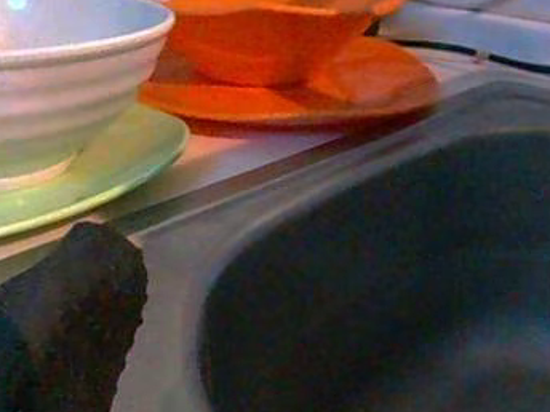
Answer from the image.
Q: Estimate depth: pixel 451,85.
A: 44.9 cm
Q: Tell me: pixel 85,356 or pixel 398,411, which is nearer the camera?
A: pixel 85,356
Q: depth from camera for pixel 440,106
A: 40.0 cm
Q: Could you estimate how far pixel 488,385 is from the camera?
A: 40.4 cm
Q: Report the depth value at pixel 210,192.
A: 27.6 cm
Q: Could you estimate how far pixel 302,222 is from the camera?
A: 27.6 cm
